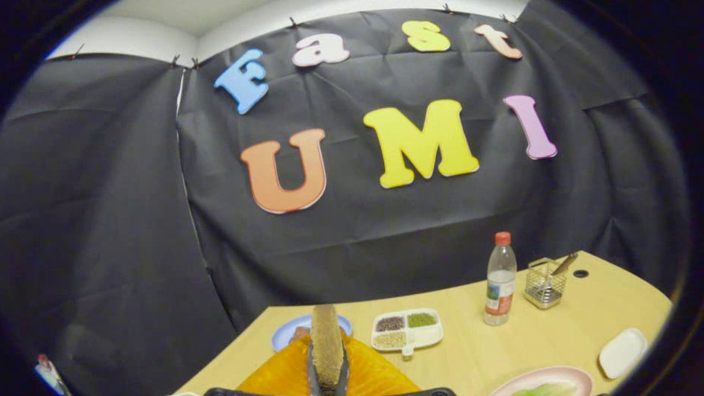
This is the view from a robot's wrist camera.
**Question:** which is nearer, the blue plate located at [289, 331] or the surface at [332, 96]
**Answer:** I'd say the blue plate located at [289, 331].

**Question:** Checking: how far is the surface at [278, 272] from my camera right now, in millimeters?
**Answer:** Close to 788 millimeters.

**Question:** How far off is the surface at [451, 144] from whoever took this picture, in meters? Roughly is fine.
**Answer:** Close to 0.78 meters.

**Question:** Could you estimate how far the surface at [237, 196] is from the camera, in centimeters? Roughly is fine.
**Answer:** I'd estimate 81 centimeters.

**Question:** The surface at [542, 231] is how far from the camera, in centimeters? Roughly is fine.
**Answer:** Roughly 72 centimeters.

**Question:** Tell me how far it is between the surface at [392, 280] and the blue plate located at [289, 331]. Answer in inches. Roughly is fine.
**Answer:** Looks like 16 inches.

